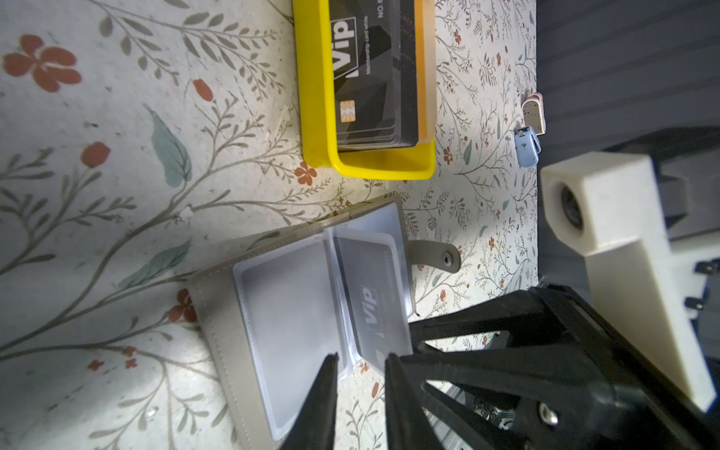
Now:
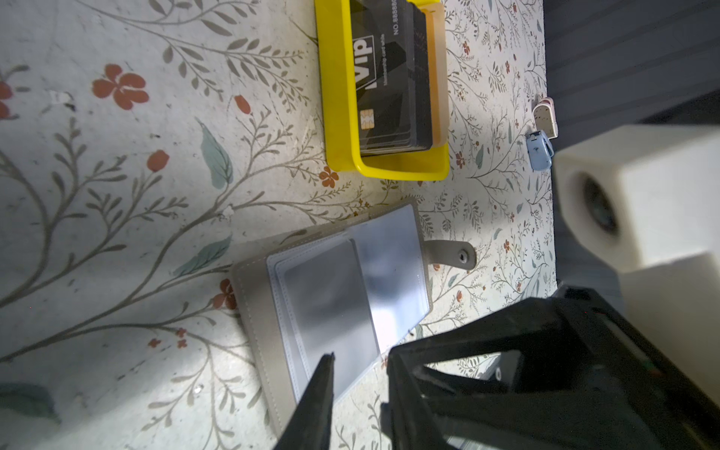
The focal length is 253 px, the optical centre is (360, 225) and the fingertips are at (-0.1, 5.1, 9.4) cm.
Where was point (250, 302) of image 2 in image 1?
[213, 314]
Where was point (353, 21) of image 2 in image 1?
[331, 0]
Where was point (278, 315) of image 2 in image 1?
[246, 325]
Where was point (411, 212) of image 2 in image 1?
[396, 210]
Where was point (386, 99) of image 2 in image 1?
[369, 90]
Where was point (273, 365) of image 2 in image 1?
[241, 379]
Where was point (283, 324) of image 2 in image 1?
[252, 335]
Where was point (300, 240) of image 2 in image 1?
[272, 244]
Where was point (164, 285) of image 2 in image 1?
[107, 299]
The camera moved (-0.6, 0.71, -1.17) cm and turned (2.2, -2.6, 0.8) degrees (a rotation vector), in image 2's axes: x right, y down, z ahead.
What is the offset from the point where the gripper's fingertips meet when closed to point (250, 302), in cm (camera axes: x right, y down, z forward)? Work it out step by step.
Match in image 1: (213, 314)
Lens distortion: small
Corrected for the turn = (213, 314) rotated by (-2.2, 2.6, -0.8) degrees = (227, 325)
Disparity in x = 227 - 250 = -23 px
Pixels from centre = 227 - 360 = -133 px
Depth = (focal length * move right - pixels from centre * move ahead) / disparity = (253 * (-0.6) - (-133) * (-1.17)) / (-23) = (-151.8 - 155.61) / (-23) = -307.41 / (-23) = 13.4 cm
Right of the camera ~ -5.8 cm
Down from the camera ~ 3.8 cm
From the fingertips = (right, down, depth) - fingertips = (-5.8, 3.8, 13.4) - (-0.1, 5.1, 9.4) = (-5.7, -1.3, 4.0) cm
Would closing now pinch that exact spot? no
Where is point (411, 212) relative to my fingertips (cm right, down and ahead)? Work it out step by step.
Match in image 1: (396, 210)
Lens distortion: small
Corrected for the turn = (396, 210) rotated by (-2.2, 2.6, -0.8) degrees = (408, 219)
Disparity in y = 219 - 212 = 7 px, too small to triangulate
Estimated depth ~ 21.0 cm
Right of the camera = (x - centre x) * depth / focal length = (411 - 360) * 21.0 / 253 = 4.2 cm
Down from the camera = (y - centre y) * depth / focal length = (212 - 225) * 21.0 / 253 = -1.1 cm
From the fingertips = (right, down, depth) - fingertips = (4.2, -1.1, 21.0) - (-0.1, 5.1, 9.4) = (4.3, -6.2, 11.6) cm
Would closing now pinch that exact spot? no
